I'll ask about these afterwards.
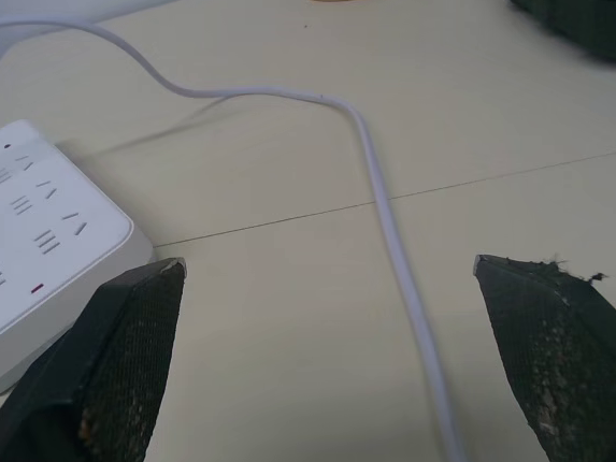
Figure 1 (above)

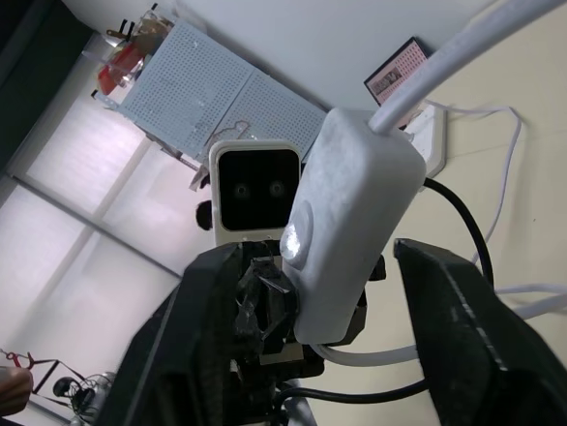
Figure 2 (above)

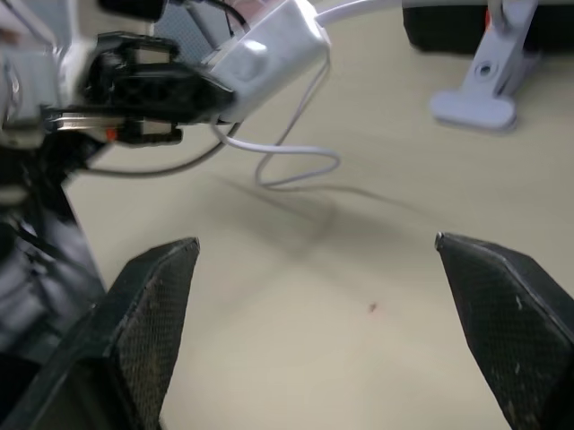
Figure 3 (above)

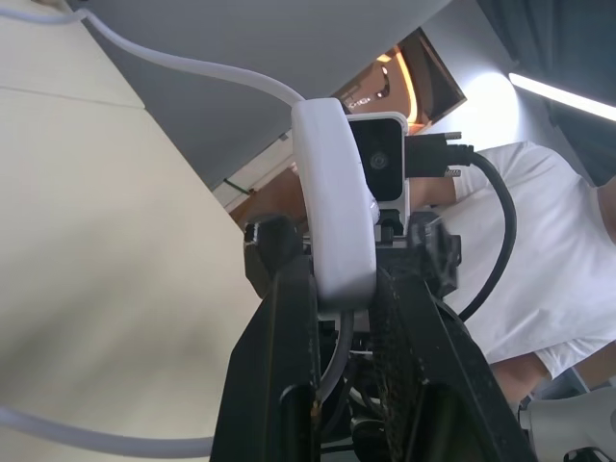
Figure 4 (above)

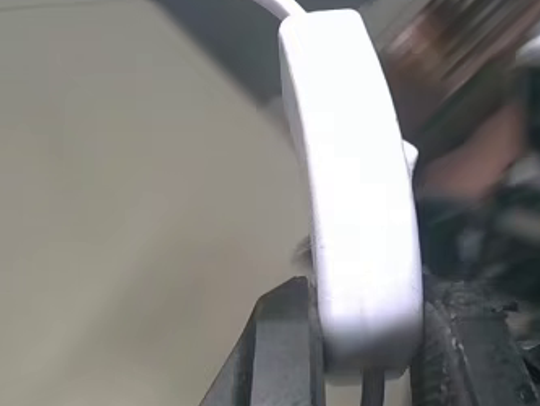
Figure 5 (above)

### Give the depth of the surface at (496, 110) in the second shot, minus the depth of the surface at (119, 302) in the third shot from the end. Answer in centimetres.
42.0

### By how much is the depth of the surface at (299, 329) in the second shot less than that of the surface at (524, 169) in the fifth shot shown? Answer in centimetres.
14.5

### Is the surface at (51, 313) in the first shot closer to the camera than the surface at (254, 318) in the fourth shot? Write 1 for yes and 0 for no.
0

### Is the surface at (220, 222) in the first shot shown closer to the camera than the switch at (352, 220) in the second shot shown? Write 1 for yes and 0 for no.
0

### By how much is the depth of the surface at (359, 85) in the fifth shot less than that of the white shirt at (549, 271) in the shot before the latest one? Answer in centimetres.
66.4

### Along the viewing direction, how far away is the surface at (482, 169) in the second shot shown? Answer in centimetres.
44.5

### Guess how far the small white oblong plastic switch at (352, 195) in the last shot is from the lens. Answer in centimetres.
8.8

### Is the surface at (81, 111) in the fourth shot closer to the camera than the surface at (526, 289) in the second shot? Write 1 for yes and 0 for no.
0

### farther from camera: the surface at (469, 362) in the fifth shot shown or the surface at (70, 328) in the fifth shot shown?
surface at (70, 328) in the fifth shot shown

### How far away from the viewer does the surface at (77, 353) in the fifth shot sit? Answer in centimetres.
26.6

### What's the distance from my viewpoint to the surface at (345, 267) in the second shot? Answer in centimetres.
8.3

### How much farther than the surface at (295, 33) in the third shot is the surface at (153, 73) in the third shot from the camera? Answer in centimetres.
2.2

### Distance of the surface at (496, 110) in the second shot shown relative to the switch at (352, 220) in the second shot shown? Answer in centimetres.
49.9

